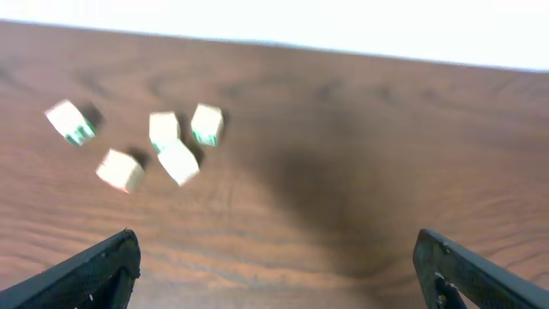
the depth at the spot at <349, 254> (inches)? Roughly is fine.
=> 13 in
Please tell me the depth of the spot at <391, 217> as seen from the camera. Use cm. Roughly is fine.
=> 34 cm
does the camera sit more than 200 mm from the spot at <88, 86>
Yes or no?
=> yes
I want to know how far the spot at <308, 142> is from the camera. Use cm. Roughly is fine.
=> 38 cm
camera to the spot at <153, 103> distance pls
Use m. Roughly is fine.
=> 0.38 m
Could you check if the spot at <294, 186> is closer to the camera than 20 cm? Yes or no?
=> no
